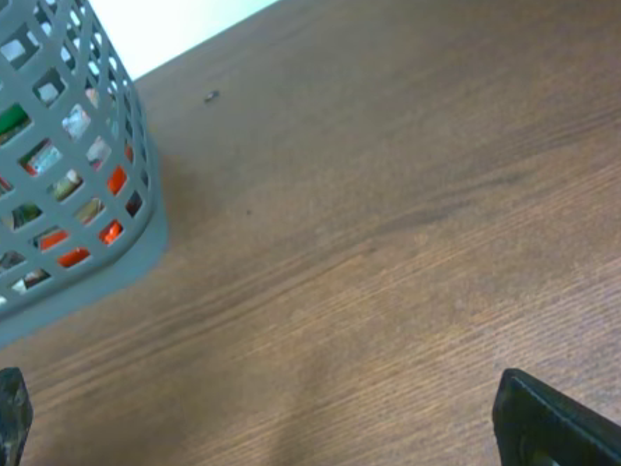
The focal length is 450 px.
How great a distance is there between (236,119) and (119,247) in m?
0.180

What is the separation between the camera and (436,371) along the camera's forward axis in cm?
22.3

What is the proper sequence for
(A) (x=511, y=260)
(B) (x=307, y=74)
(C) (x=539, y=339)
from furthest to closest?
(B) (x=307, y=74)
(A) (x=511, y=260)
(C) (x=539, y=339)

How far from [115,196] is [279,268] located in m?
0.116

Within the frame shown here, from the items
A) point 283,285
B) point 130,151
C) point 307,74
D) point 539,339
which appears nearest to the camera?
point 539,339

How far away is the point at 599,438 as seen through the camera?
7.2 centimetres

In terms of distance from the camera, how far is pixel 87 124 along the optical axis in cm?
25.2

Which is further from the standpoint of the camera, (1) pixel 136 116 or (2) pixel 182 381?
(1) pixel 136 116

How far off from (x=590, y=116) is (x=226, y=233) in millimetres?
245

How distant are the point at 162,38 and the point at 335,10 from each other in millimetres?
217

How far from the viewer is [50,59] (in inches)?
8.47

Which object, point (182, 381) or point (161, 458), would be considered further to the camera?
point (182, 381)

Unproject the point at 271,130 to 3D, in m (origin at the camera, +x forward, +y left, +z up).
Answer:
(0.390, 0.035, 0.089)

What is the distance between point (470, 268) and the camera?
0.824ft

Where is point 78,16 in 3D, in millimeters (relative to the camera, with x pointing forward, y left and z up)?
(294, 160, 150)

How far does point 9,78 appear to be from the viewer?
200 millimetres

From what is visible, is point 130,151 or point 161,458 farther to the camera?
point 130,151

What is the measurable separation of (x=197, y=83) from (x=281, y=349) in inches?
13.93

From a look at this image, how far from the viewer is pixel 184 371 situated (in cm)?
26.3

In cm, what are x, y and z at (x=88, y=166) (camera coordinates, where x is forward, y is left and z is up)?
(25.2, 13.0, 3.9)

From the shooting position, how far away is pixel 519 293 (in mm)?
234

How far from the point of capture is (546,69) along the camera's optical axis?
329mm
